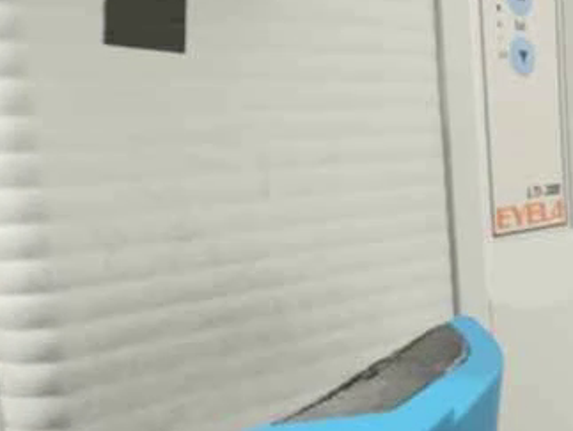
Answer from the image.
Please tell me the depth of the door at (243, 190) as seen from the camera. In centimetres, please. Depth: 18.3 cm.
Range to the tape strip at (148, 4) (centimetres)? Depth: 17.2 cm.
Is the spot at pixel (540, 407) or is the spot at pixel (165, 243) the farther one from the camera? The more distant is the spot at pixel (540, 407).
Estimate the true distance between the door at (243, 190) and the tape strip at (148, 4). In centimetres, please. Looks like 4.5 cm.
The spot at pixel (141, 249) to the spot at pixel (268, 391), how far (centimetres)? Roughly 4.6 cm.
Give me the depth of the spot at pixel (268, 391). In centimetres, please. It's about 18.6 cm away.
From the spot at pixel (160, 289), how far is the spot at pixel (27, 412) (centimetres)? 3.6 cm or so.
